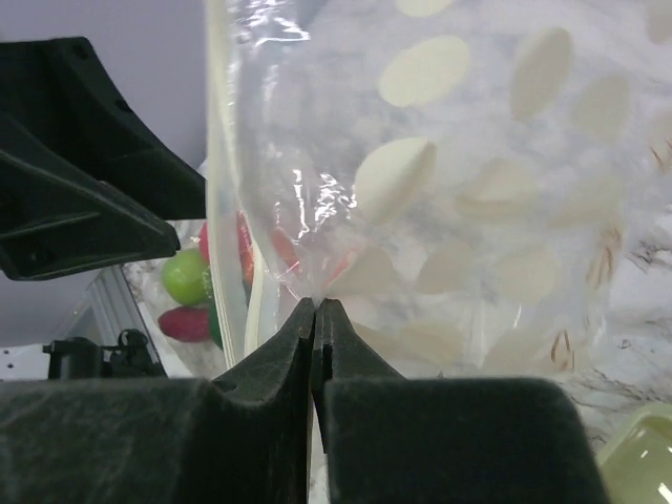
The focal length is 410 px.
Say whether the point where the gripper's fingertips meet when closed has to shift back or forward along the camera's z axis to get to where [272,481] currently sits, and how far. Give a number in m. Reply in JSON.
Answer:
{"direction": "back", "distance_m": 0.094}

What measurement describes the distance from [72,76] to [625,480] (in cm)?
43.3

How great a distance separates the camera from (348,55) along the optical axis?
19.1cm

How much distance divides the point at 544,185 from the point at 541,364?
10.4 centimetres

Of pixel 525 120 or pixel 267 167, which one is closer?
pixel 267 167

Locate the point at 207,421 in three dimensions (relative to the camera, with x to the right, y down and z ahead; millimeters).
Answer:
(-10, 13, 32)

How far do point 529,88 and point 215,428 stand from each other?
25.1 cm

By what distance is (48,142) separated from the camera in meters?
0.201

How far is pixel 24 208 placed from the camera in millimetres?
183

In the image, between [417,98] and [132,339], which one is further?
[132,339]

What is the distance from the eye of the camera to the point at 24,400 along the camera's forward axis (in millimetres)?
33

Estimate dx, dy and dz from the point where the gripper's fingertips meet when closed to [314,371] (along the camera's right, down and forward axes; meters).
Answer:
(0.002, 0.006, -0.065)

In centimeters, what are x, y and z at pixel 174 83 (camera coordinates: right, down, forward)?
(-26.5, -27.6, 66.5)

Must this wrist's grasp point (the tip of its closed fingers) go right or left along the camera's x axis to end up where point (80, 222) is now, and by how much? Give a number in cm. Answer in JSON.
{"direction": "left", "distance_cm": 10.9}

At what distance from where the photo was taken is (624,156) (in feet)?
0.810

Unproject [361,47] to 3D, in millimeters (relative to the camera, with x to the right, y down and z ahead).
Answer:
(11, -98, 196)

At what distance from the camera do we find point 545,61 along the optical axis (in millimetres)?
229

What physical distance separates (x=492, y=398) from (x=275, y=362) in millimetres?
60

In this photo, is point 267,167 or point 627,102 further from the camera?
point 627,102

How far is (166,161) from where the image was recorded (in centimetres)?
21.1

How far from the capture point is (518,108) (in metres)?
0.227

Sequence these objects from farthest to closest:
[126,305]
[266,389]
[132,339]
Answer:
[126,305] → [132,339] → [266,389]

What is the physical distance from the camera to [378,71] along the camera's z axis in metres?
0.197

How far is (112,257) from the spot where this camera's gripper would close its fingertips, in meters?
0.106

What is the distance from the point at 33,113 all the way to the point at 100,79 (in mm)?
37

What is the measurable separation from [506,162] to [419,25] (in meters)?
0.085

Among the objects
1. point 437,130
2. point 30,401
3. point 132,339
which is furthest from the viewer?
point 132,339
